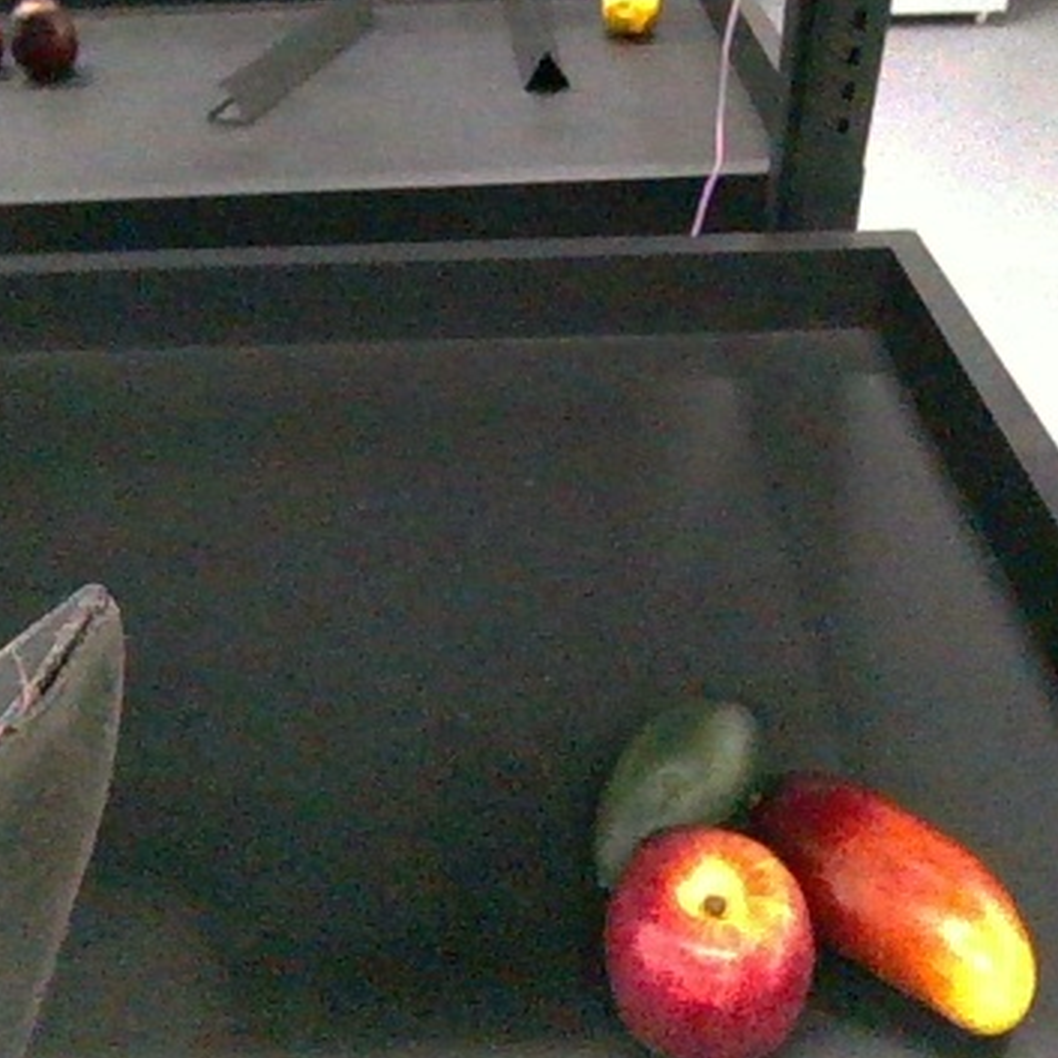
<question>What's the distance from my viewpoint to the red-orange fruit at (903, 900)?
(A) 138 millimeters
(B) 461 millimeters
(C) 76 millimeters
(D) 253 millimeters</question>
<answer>B</answer>
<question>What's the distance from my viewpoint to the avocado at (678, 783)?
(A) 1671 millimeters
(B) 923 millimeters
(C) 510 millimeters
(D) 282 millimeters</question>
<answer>C</answer>
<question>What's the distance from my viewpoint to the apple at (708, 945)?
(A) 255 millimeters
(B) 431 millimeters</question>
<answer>B</answer>
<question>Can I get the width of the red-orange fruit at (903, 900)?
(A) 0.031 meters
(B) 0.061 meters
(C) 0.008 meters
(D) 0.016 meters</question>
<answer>B</answer>
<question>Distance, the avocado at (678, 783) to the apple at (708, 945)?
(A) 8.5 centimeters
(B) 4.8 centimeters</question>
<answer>A</answer>
